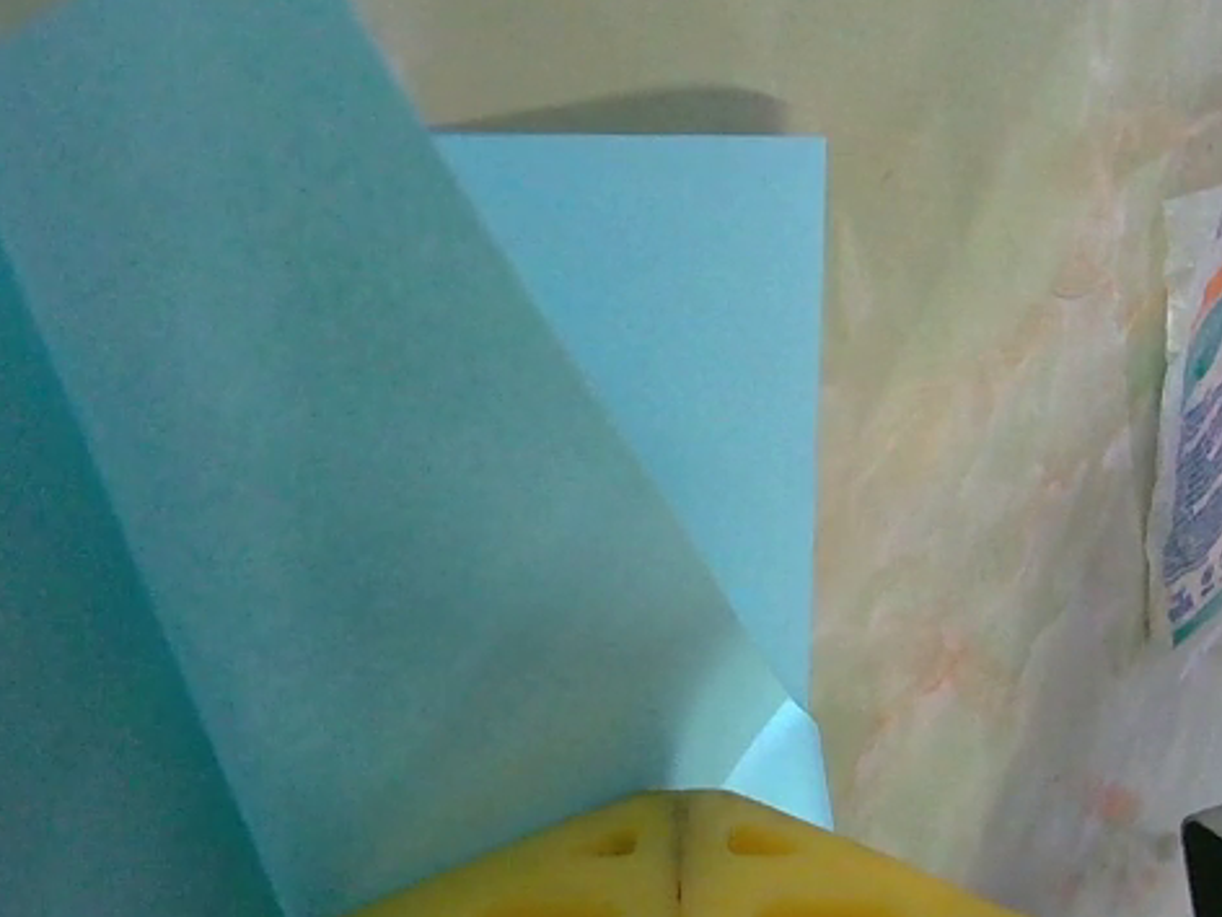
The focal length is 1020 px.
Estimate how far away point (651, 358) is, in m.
0.086
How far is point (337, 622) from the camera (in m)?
0.065
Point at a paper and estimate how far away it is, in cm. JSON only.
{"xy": [405, 547], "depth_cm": 6.7}
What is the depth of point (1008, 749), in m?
0.181
